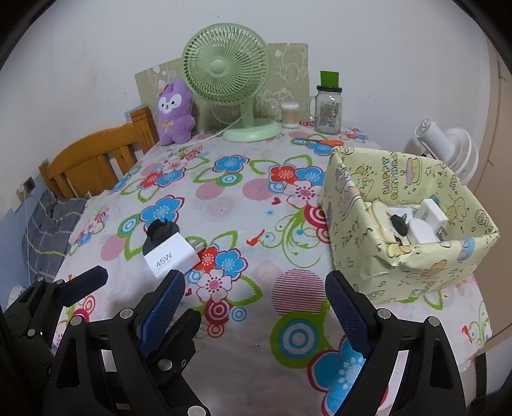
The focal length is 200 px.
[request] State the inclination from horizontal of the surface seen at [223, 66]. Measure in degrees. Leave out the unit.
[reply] 85
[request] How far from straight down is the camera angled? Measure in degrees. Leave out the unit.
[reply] 50
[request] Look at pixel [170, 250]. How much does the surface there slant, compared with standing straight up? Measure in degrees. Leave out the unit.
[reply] 88
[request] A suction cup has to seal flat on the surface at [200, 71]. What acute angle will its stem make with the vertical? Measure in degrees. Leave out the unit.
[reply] 87
